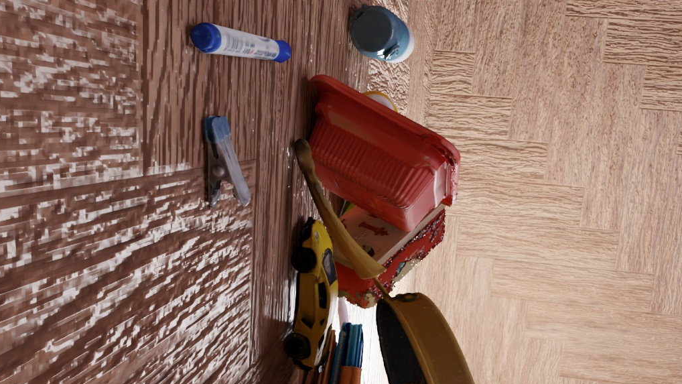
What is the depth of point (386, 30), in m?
0.799
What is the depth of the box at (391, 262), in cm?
71.6
